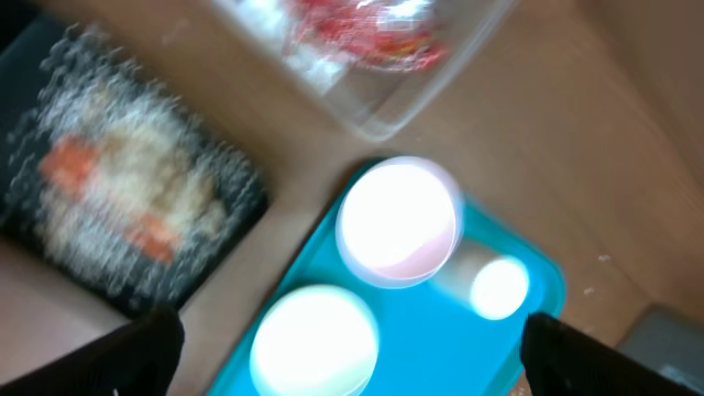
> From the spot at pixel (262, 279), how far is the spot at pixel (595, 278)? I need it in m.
The distance is about 0.41 m.
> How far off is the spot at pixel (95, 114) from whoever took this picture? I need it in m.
Close to 0.32 m.
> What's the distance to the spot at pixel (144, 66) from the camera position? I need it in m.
It's about 0.32 m away.
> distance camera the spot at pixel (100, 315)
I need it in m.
Around 0.35 m.
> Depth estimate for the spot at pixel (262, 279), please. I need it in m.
About 0.37 m from the camera.
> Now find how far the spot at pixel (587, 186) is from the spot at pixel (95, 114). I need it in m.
Estimated: 0.53 m.
